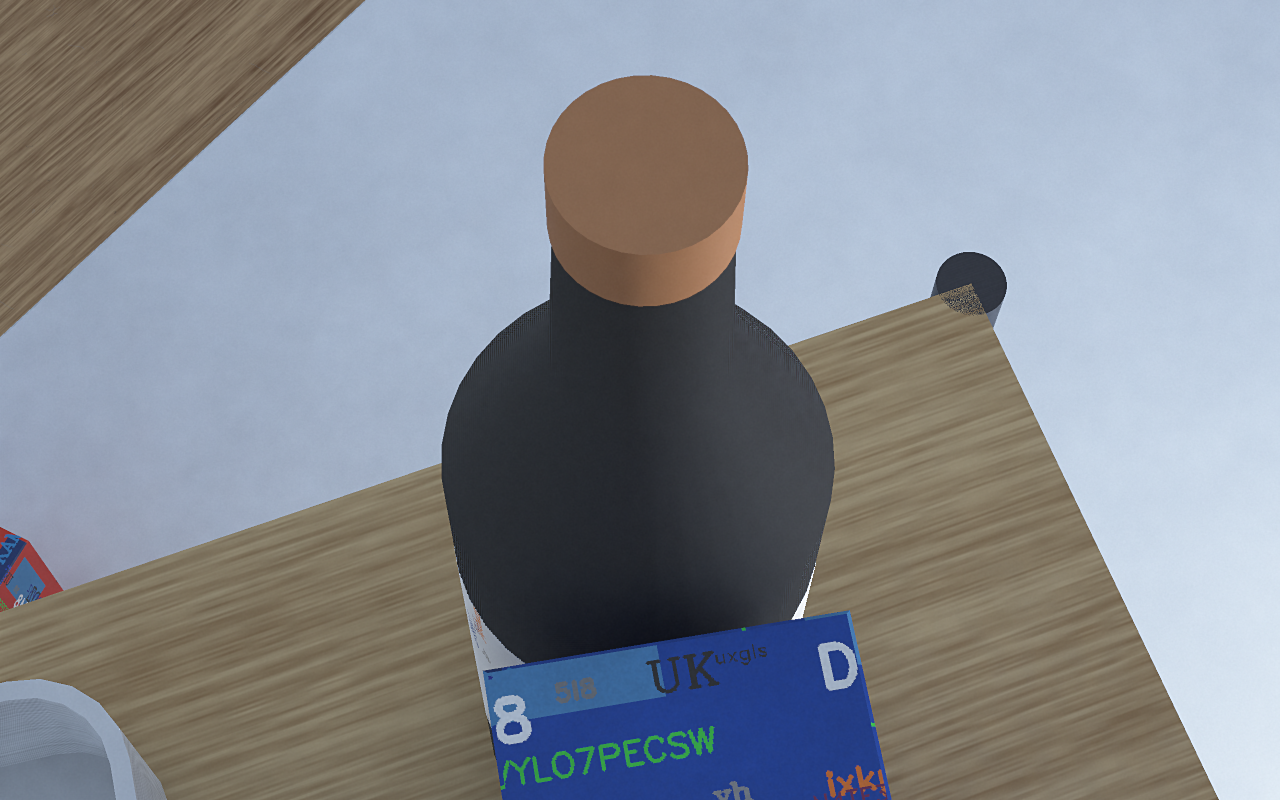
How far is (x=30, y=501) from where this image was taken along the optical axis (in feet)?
3.612

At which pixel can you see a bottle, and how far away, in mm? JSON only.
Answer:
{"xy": [635, 407], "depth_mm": 374}

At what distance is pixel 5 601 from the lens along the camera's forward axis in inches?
37.92

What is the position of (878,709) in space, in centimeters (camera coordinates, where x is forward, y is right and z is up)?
(60.8, 6.4, -8.3)

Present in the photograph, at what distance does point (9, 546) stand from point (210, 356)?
7.93 inches

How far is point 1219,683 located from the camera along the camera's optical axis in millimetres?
1071

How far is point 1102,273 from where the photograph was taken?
115.7 cm

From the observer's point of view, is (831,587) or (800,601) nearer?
(800,601)

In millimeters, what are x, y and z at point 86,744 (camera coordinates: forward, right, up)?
(587, -144, -90)

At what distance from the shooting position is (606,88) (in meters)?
0.335

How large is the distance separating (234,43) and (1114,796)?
5.054 feet

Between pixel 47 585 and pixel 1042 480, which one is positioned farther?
pixel 47 585

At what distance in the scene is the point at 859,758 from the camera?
0.391m

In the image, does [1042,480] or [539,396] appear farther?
[1042,480]

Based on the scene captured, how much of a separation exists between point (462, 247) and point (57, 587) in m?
0.277

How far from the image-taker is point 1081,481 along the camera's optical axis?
1.111 metres

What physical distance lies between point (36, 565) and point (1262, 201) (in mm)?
641

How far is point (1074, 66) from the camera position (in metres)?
1.206
